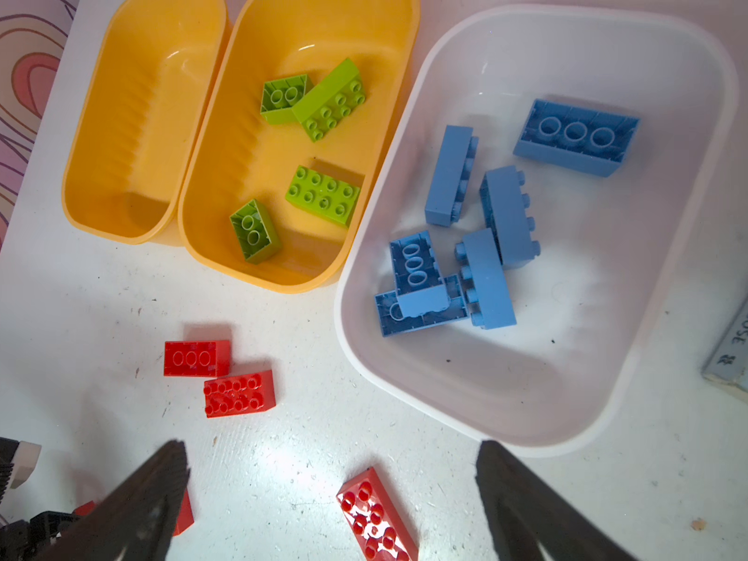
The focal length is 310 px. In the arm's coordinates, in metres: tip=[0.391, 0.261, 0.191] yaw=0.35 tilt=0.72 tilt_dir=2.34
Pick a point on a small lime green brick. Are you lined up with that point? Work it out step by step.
Small lime green brick: at (256, 232)
Going straight down, the gripper lands at: (397, 384)
Error right in the picture ≈ -0.121 m
Error up in the picture ≈ 0.127 m
Picture right, in the arm's axes = (cos(yaw), sin(yaw)) = (cos(0.35), sin(0.35)) = (0.939, 0.343)
Picture up, in the arm's axes = (-sin(yaw), cos(yaw)) = (-0.343, 0.939)
Move = error right * picture right + error up * picture up = -0.121 * (0.939, 0.343) + 0.127 * (-0.343, 0.939) = (-0.157, 0.078) m
Target = tip + move = (0.391, 0.261) + (-0.157, 0.078) = (0.234, 0.339) m
Length of the move = sqrt((-0.157)^2 + 0.078^2) = 0.175 m
Lined up (within 0.02 m)? 0.175 >= 0.02, so no
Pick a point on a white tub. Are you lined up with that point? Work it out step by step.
White tub: at (530, 384)
Going straight down, the gripper lands at: (397, 384)
Error right in the picture ≈ 0.095 m
Error up in the picture ≈ 0.003 m
Picture right, in the arm's axes = (cos(yaw), sin(yaw)) = (cos(0.35), sin(0.35)) = (0.939, 0.343)
Picture up, in the arm's axes = (-sin(yaw), cos(yaw)) = (-0.343, 0.939)
Move = error right * picture right + error up * picture up = 0.095 * (0.939, 0.343) + 0.003 * (-0.343, 0.939) = (0.088, 0.035) m
Target = tip + move = (0.391, 0.261) + (0.088, 0.035) = (0.479, 0.296) m
Length of the move = sqrt(0.088^2 + 0.035^2) = 0.095 m
Lined up (within 0.02 m)? 0.095 >= 0.02, so no
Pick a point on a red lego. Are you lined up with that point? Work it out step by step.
Red lego: at (371, 515)
Going straight down, the gripper lands at: (397, 384)
Error right in the picture ≈ -0.021 m
Error up in the picture ≈ -0.086 m
Picture right, in the arm's axes = (cos(yaw), sin(yaw)) = (cos(0.35), sin(0.35)) = (0.939, 0.343)
Picture up, in the arm's axes = (-sin(yaw), cos(yaw)) = (-0.343, 0.939)
Move = error right * picture right + error up * picture up = -0.021 * (0.939, 0.343) + (-0.086) * (-0.343, 0.939) = (0.010, -0.088) m
Target = tip + move = (0.391, 0.261) + (0.010, -0.088) = (0.401, 0.173) m
Length of the move = sqrt(0.010^2 + (-0.088)^2) = 0.089 m
Lined up (within 0.02 m)? 0.089 >= 0.02, so no
